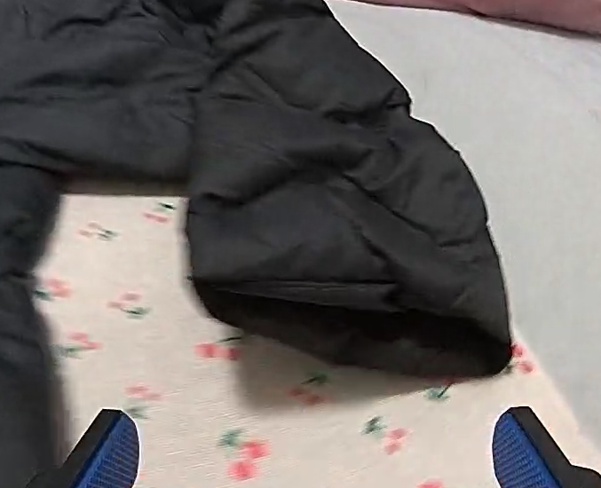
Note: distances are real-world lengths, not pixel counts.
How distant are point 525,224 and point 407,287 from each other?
0.12 metres

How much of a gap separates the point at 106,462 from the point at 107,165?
6.72 inches

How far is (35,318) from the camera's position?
6.55 inches

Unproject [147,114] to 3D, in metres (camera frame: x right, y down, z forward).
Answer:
(-0.076, -0.065, 0.258)

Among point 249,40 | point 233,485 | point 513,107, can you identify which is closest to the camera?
point 233,485

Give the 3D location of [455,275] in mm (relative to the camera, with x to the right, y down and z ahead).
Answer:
(50, 10, 170)

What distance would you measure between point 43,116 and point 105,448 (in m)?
0.20

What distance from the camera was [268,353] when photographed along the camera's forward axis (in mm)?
175

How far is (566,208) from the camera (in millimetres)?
263

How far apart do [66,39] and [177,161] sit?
128 millimetres

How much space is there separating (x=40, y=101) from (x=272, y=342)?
176 millimetres

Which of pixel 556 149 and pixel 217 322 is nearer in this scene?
pixel 217 322

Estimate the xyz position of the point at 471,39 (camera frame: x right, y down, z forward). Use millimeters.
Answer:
(136, -166, 402)

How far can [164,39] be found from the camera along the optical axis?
0.999 ft

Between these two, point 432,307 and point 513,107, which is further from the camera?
point 513,107

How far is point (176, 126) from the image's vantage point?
0.833 ft

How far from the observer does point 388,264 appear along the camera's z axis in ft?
0.52

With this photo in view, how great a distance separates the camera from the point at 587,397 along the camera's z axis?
7.16 inches

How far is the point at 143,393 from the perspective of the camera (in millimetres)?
156

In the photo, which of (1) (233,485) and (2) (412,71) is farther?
(2) (412,71)

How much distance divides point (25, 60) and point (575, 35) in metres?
0.49

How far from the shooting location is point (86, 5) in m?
0.31

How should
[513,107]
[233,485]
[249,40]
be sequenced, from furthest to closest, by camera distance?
[513,107]
[249,40]
[233,485]
